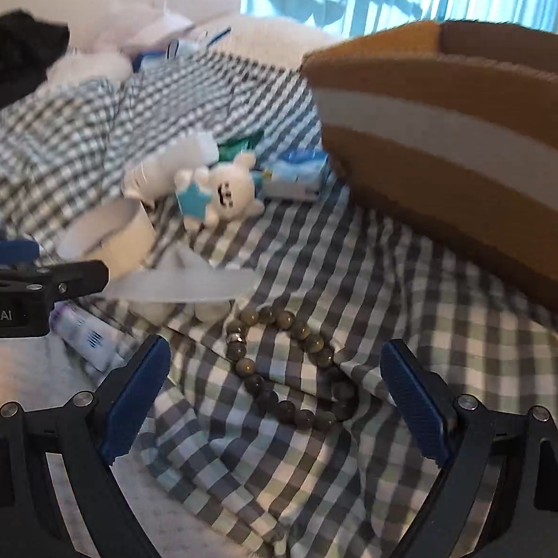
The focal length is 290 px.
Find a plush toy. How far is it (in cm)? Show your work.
Position in the image: (222, 192)
Endpoints: (178, 201), (254, 183)
Size in pixels = sqrt((254 - 178)**2 + (201 - 183)**2) = 78 px
Physical size ~ 6.0 cm
Depth = focal length * physical size / size in pixels = 290 * 6.0 / 78 = 22.3 cm
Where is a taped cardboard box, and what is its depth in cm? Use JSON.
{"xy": [510, 142], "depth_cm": 9.6}
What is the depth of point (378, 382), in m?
0.132
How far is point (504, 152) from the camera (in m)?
0.102
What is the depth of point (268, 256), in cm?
21.8
